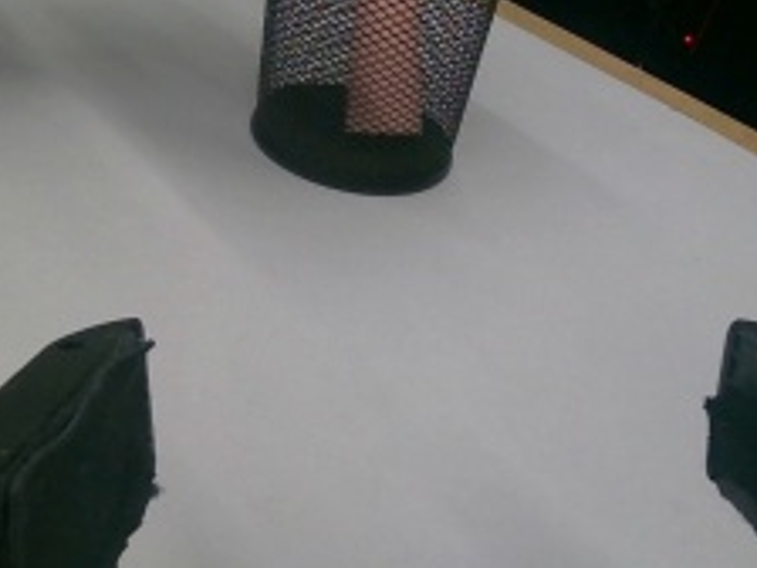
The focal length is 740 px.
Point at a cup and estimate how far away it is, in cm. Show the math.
Location: (380, 59)
Edge pixels: (266, 28), (480, 55)
Span in the image = sqrt((480 - 266)**2 + (55 - 28)**2) = 216 px
Physical span ~ 7.6 cm
Depth = focal length * physical span / span in the image = 740 * 7.6 / 216 = 26.0 cm
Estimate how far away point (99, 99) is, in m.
0.291
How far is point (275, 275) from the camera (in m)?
0.227
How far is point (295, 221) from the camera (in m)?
0.252
